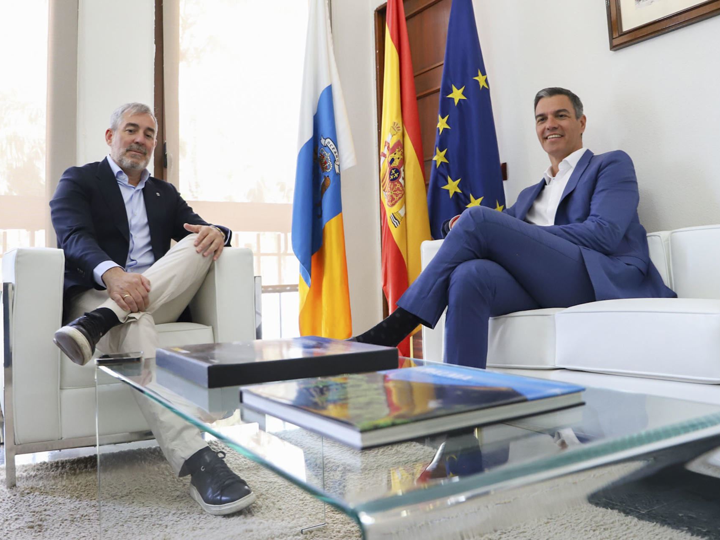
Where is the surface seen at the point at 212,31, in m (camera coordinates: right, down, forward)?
(-0.88, -1.43, 3.51)

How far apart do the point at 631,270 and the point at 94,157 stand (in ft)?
8.68

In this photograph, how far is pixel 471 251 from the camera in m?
1.94

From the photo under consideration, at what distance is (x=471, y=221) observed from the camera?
6.27ft

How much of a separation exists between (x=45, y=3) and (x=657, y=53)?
120 inches

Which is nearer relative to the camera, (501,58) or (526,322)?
(526,322)

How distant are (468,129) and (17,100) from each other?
233 cm

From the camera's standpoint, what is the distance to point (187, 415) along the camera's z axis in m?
0.66

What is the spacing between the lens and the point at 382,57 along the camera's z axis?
391 centimetres

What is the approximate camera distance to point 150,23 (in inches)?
130

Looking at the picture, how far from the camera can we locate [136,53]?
10.7 ft

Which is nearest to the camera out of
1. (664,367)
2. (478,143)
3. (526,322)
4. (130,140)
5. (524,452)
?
(524,452)

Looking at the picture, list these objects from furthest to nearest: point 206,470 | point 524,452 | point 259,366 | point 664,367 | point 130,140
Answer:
1. point 130,140
2. point 664,367
3. point 206,470
4. point 259,366
5. point 524,452

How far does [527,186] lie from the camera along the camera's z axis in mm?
2908

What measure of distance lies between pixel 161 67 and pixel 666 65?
2.62m

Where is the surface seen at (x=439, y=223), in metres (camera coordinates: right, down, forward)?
(0.40, -0.24, 2.95)

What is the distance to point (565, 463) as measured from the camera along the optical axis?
0.43 m

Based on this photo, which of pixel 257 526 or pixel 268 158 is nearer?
pixel 257 526

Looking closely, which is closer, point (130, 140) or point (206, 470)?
point (206, 470)

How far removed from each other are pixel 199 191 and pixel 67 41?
1.02 metres

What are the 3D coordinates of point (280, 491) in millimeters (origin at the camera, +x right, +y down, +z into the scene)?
(-131, 368, 971)

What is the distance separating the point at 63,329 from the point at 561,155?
1.95 m

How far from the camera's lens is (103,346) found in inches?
69.0
